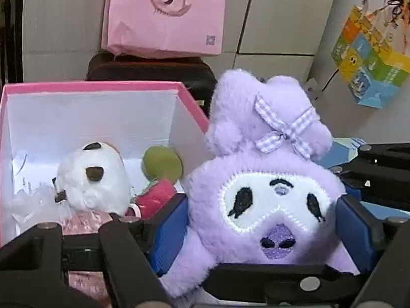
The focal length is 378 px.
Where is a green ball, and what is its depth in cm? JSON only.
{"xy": [160, 161], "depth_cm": 41.5}
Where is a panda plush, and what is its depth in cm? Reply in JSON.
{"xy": [95, 177], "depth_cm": 31.0}
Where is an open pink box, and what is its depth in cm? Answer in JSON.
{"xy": [90, 89], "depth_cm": 37.0}
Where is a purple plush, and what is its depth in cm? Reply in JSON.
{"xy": [267, 191], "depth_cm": 14.7}
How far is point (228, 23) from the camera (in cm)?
118.1
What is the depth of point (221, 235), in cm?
14.0
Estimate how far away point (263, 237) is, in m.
0.142
